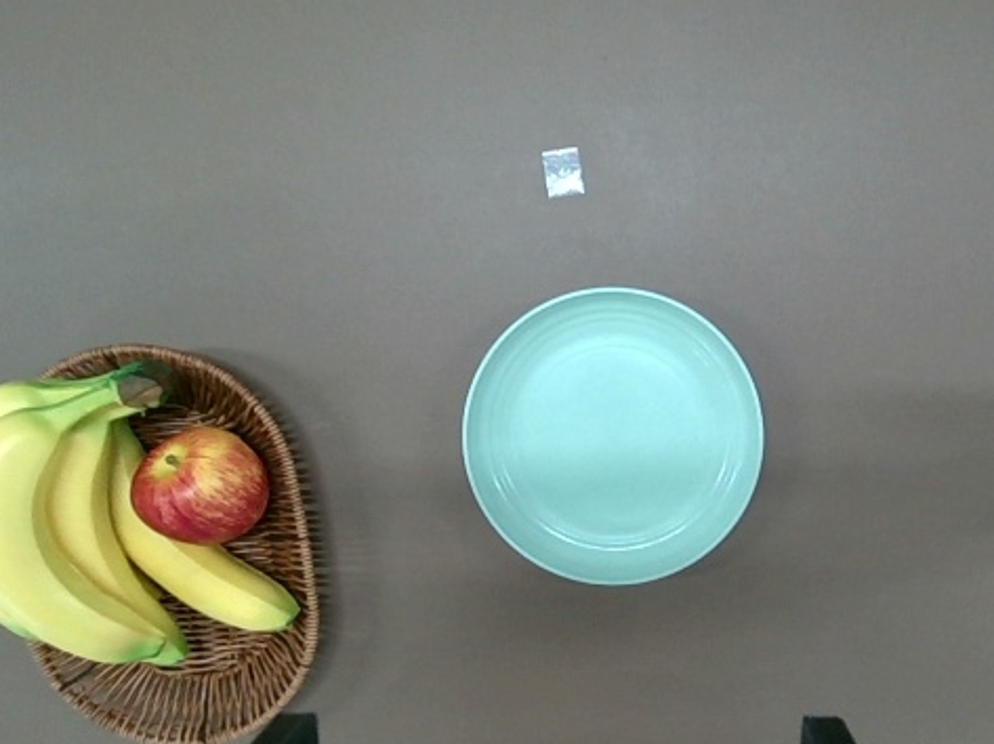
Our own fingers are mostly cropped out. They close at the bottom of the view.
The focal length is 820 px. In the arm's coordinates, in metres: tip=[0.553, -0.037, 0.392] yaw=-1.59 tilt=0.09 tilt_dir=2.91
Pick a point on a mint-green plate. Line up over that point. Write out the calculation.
Mint-green plate: at (614, 406)
Going straight down, the gripper lands at: (610, 415)
Error right in the image ~ 0.003 m
Error up in the image ~ 0.006 m
Image right, in the arm's axes = (cos(yaw), sin(yaw)) = (cos(-1.59), sin(-1.59)) = (-0.019, -1.000)
Image up, in the arm's axes = (-sin(yaw), cos(yaw)) = (1.000, -0.019)
Move = error right * image right + error up * image up = 0.003 * (-0.019, -1.000) + 0.006 * (1.000, -0.019) = (0.006, -0.003) m
Goal = tip + move = (0.553, -0.037) + (0.006, -0.003) = (0.559, -0.040) m
Length of the move = sqrt(0.006**2 + (-0.003)**2) = 0.007 m
Already lined up (within 0.02 m)? 0.007 < 0.02, so yes
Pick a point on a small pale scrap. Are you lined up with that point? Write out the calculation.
Small pale scrap: at (562, 169)
Going straight down, the gripper lands at: (610, 415)
Error right in the image ~ -0.029 m
Error up in the image ~ 0.162 m
Image right, in the arm's axes = (cos(yaw), sin(yaw)) = (cos(-1.59), sin(-1.59)) = (-0.019, -1.000)
Image up, in the arm's axes = (-sin(yaw), cos(yaw)) = (1.000, -0.019)
Move = error right * image right + error up * image up = -0.029 * (-0.019, -1.000) + 0.162 * (1.000, -0.019) = (0.163, 0.026) m
Goal = tip + move = (0.553, -0.037) + (0.163, 0.026) = (0.716, -0.011) m
Length of the move = sqrt(0.163**2 + 0.026**2) = 0.165 m
Lined up (within 0.02 m)? 0.165 >= 0.02, so no
